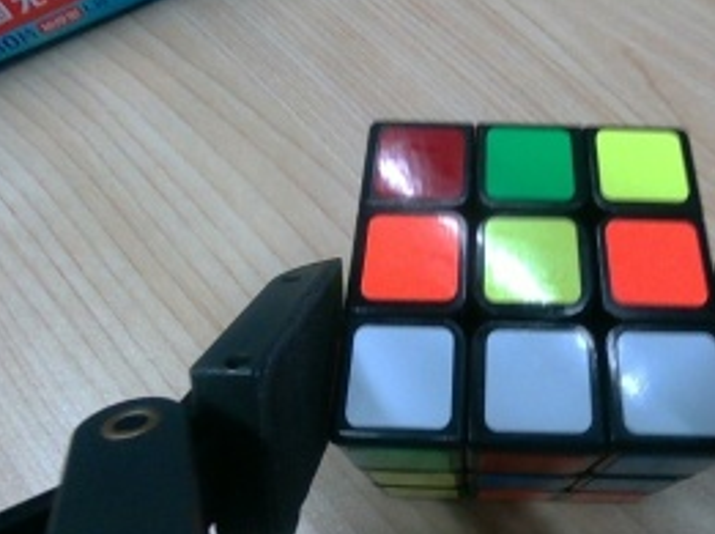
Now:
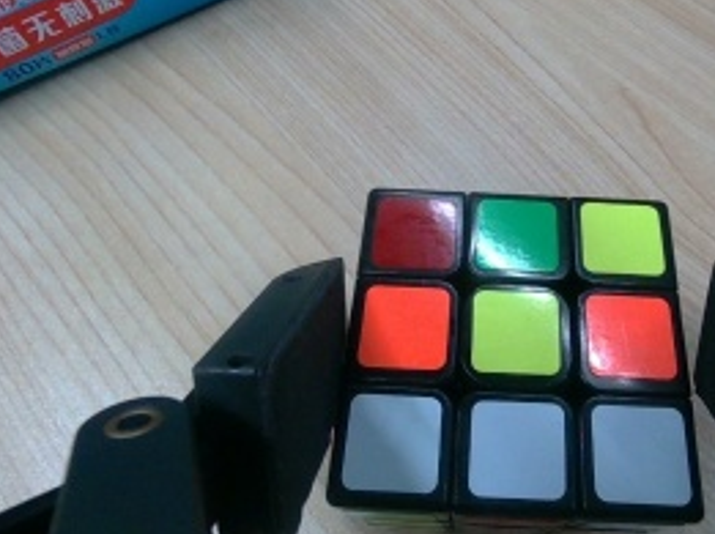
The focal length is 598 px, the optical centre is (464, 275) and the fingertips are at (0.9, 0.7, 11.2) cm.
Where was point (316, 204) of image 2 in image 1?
[313, 170]
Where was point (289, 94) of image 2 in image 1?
[283, 63]
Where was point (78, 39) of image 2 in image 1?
[64, 11]
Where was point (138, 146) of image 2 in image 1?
[127, 118]
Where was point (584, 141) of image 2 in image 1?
[589, 101]
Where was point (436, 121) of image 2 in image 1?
[436, 86]
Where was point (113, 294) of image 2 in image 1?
[102, 265]
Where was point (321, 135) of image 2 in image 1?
[317, 102]
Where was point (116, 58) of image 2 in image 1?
[104, 33]
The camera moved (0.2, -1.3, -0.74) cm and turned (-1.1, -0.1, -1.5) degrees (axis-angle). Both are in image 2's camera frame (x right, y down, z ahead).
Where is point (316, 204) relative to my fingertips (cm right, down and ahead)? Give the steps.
In image 1: (313, 170)
Lens distortion: small
Without the rotation = (313, 170) rotated by (1.1, 0.1, 1.5) degrees = (317, 154)
Disparity in y = 154 - 204 = -50 px
Pixels from centre = 154 - 275 = -121 px
Depth = (focal length · move down - pixels from centre · move ahead) / disparity = (598 · (-1.3) - (-121) · (-0.74)) / (-50) = (-777.4 - 89.54) / (-50) = -866.94 / (-50) = 17.3 cm
Right of the camera = (x - centre x) · depth / focal length = (316 - 464) · 17.3 / 598 = -4.3 cm
Down from the camera = (y - centre y) · depth / focal length = (204 - 275) · 17.3 / 598 = -2.1 cm
Offset = (right, down, depth) - fingertips = (-4.3, -2.1, 17.3) - (0.9, 0.7, 11.2) = (-5.2, -2.8, 6.1) cm
Between the fingers? no
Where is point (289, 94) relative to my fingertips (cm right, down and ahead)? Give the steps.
In image 1: (283, 63)
Lens distortion: small
Without the rotation = (283, 63) rotated by (1.1, 0.1, 1.5) degrees = (289, 45)
Disparity in y = 45 - 94 = -49 px
Pixels from centre = 45 - 275 = -230 px
Depth = (focal length · move down - pixels from centre · move ahead) / disparity = (598 · (-1.3) - (-230) · (-0.74)) / (-49) = (-777.4 - 170.2) / (-49) = -947.6 / (-49) = 19.3 cm
Right of the camera = (x - centre x) · depth / focal length = (289 - 464) · 19.3 / 598 = -5.6 cm
Down from the camera = (y - centre y) · depth / focal length = (94 - 275) · 19.3 / 598 = -5.8 cm
Offset = (right, down, depth) - fingertips = (-5.6, -5.8, 19.3) - (0.9, 0.7, 11.2) = (-6.5, -6.5, 8.1) cm
Between the fingers? no
